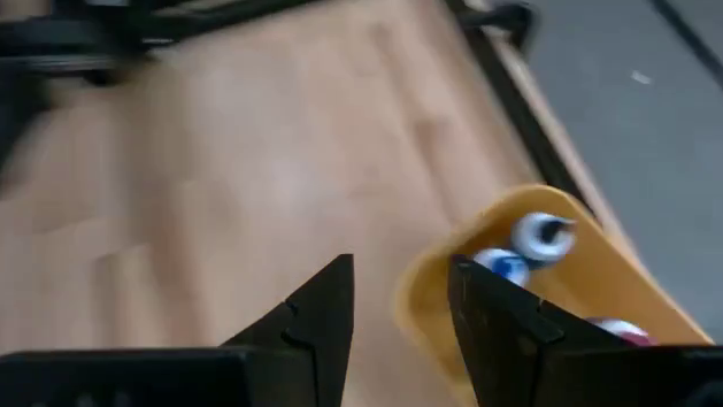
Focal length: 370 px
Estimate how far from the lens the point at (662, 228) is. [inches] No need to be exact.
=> 45
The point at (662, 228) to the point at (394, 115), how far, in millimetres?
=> 1213
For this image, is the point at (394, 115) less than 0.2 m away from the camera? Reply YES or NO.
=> NO.
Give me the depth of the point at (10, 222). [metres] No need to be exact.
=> 0.35
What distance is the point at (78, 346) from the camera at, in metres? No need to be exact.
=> 0.30
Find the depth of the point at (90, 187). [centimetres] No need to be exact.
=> 35
